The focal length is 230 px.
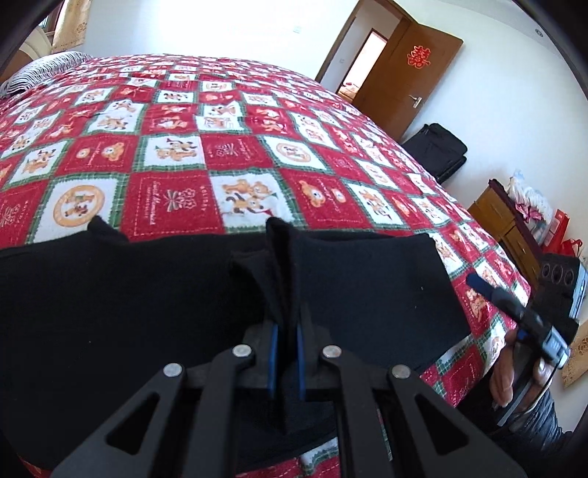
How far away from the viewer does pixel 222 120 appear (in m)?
0.316

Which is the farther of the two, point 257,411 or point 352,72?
point 352,72

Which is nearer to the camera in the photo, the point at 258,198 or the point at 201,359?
the point at 201,359

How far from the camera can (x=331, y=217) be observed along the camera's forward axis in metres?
0.239

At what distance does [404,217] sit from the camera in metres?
0.325

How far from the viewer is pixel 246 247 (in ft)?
0.505

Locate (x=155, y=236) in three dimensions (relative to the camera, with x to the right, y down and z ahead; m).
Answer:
(-0.100, -0.011, 0.150)

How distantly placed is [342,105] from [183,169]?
33.16 inches

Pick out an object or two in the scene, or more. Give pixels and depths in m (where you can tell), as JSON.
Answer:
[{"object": "wooden cabinet", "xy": [504, 224]}, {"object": "black bag", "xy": [437, 151], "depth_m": 1.662}, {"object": "black pants", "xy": [110, 294], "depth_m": 0.098}, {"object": "wooden door", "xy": [408, 85], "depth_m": 1.730}]

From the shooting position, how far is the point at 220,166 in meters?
0.234

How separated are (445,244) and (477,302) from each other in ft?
0.385

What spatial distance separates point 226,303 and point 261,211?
10.7 centimetres

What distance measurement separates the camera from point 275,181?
0.805ft

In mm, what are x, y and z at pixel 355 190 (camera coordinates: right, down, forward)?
(100, -87, 305)

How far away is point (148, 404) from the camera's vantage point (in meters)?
0.050

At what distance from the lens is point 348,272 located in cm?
18.6

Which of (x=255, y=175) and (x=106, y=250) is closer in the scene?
(x=106, y=250)

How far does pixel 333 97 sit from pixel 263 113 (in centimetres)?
66.5
